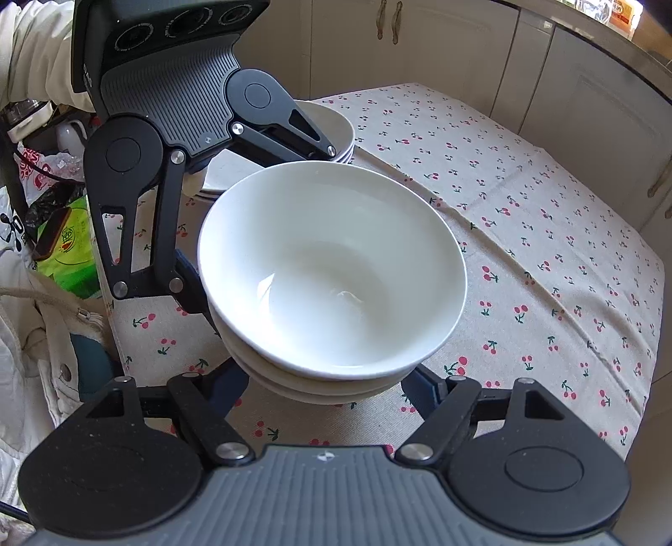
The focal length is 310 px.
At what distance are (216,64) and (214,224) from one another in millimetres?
108

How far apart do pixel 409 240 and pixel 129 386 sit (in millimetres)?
128

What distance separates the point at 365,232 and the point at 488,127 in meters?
0.420

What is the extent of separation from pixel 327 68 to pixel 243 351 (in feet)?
3.941

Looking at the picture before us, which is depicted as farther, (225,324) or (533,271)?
(533,271)

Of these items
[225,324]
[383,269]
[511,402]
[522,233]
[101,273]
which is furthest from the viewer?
[522,233]

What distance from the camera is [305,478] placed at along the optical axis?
0.158 ft

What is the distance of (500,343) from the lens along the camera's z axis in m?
0.197

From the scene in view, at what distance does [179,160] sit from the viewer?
0.134m

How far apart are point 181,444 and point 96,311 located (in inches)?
10.01

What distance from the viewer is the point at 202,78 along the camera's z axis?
13.4cm

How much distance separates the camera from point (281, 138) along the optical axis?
0.180 m

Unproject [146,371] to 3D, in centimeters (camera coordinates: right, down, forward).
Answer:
(-11.8, 5.5, 17.7)

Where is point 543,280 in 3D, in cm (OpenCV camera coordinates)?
(19.4, -0.7, 23.0)

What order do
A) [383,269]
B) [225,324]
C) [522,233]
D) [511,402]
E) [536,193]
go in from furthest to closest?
[536,193]
[522,233]
[383,269]
[225,324]
[511,402]

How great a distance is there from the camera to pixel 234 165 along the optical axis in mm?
299

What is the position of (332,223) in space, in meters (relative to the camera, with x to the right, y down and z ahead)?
(0.003, -0.031, 0.148)

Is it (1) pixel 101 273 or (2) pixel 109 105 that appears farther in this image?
(1) pixel 101 273

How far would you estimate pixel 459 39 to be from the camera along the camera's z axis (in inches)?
21.25

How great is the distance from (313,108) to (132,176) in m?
0.252

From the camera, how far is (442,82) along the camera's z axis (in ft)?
2.194

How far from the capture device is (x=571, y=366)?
18.3 centimetres

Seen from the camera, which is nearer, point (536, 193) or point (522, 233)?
point (522, 233)
